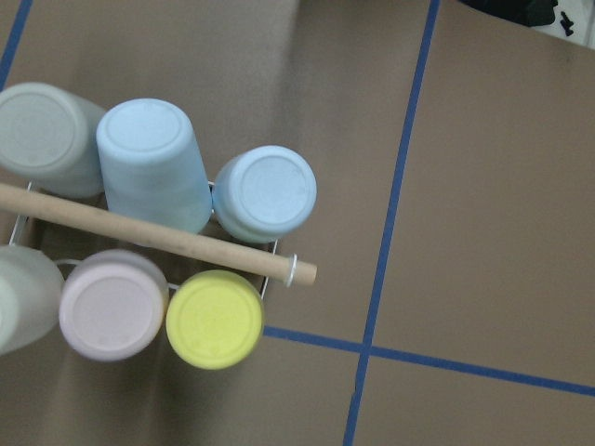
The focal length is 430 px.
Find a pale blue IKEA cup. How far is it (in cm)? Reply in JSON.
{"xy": [265, 188], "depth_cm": 28.3}
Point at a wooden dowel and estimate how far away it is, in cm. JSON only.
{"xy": [60, 211], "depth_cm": 25.8}
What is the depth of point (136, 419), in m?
0.396
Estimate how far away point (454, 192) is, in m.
0.459
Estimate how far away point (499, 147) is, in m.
0.471
